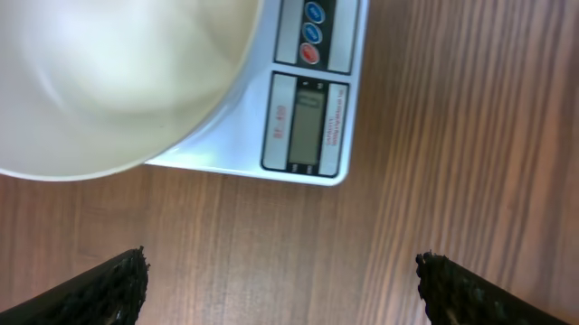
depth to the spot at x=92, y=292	6.9 cm
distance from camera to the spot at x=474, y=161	22.6 cm
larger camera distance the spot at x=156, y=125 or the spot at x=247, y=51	The spot at x=156, y=125
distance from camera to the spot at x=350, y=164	22.4 cm
